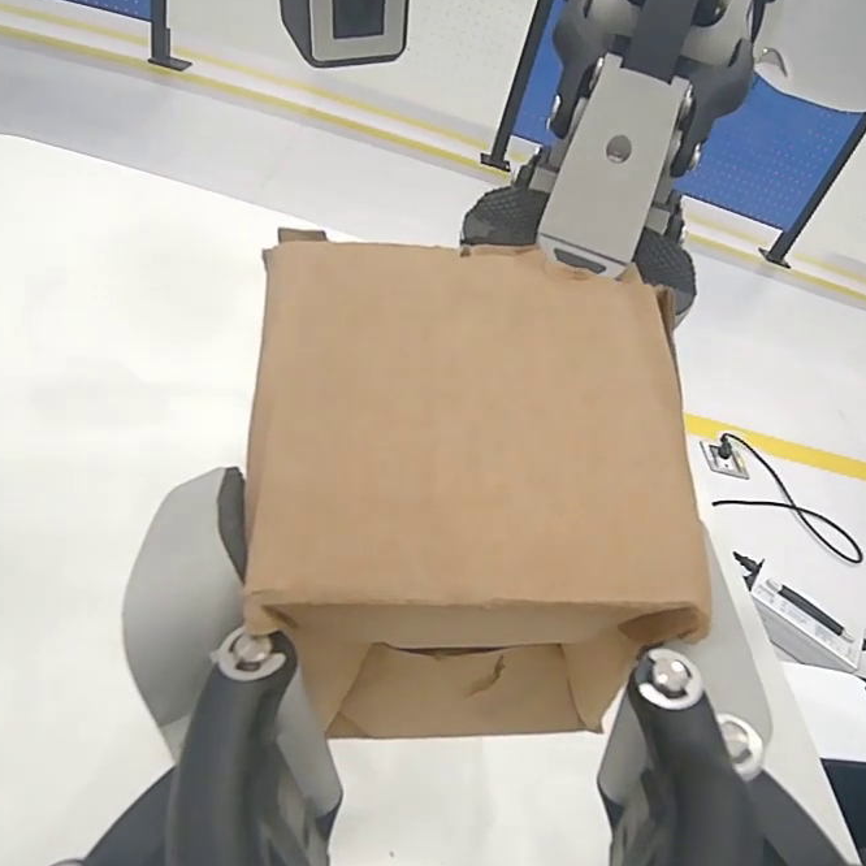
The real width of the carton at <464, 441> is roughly 0.07 m.
